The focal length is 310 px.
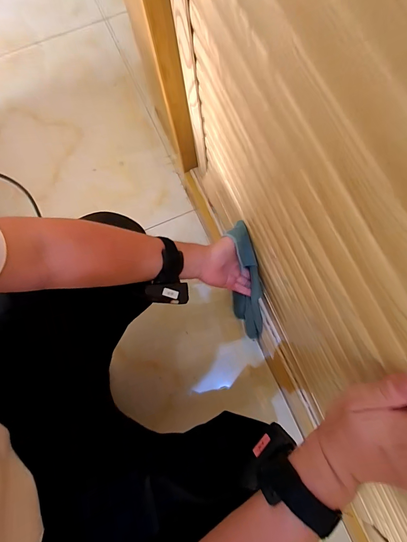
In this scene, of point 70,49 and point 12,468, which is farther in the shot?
point 70,49

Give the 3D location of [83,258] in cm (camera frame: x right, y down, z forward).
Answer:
(-15.1, -1.5, 40.7)

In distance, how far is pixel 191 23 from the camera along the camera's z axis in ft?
1.419

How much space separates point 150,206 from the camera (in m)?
0.908

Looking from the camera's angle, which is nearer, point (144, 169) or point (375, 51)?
point (375, 51)

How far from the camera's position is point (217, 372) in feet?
2.592

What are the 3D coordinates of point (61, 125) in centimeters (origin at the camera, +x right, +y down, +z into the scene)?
(-43.2, -44.7, 99.9)

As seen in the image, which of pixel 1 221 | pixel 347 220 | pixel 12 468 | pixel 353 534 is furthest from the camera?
pixel 353 534

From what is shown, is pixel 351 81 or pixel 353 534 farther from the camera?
pixel 353 534

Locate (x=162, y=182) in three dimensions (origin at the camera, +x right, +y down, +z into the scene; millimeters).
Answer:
(-116, -257, 925)

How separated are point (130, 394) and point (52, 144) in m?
0.770

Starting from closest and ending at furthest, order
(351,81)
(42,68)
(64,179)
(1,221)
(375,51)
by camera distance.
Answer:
(375,51) < (351,81) < (1,221) < (64,179) < (42,68)

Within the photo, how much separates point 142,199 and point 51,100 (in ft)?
1.468

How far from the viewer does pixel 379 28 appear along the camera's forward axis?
0.148 metres

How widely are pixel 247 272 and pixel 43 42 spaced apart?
3.440 ft

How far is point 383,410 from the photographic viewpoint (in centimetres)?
23.7

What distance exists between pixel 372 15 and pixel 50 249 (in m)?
0.372

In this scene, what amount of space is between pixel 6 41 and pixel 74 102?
1.111ft

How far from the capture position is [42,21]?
3.621ft

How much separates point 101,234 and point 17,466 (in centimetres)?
28.0

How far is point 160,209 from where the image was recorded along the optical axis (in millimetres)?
906

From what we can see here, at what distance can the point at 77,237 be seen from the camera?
15.85 inches

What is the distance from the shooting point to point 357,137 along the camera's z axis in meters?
0.192
